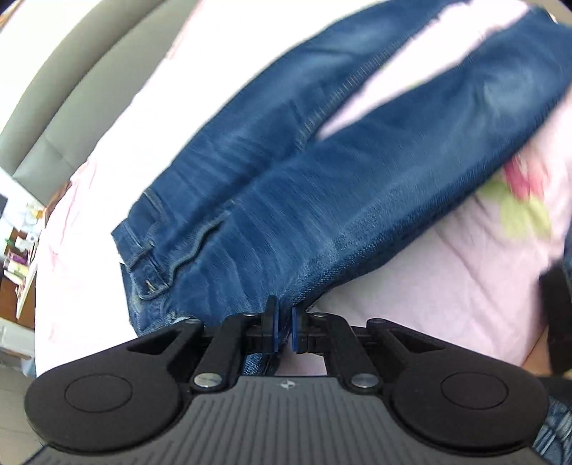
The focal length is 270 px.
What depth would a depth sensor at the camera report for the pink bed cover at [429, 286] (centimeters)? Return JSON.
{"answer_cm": 19}

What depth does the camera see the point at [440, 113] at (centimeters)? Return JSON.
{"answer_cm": 24}

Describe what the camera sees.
A dark blue denim garment lies across a light pink cover, with part of it held between the black fingers of a gripper at the bottom of the view. There is a grey padded surface at the upper left, and some small cluttered items at the far left edge.

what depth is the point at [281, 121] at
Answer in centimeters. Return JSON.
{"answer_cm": 32}

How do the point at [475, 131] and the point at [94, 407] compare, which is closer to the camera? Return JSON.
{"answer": "point at [94, 407]"}

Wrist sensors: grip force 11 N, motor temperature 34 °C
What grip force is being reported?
The grip force is 11 N.

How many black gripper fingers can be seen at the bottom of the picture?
There are two gripper fingers.

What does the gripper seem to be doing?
Picking up or folding a denim garment.

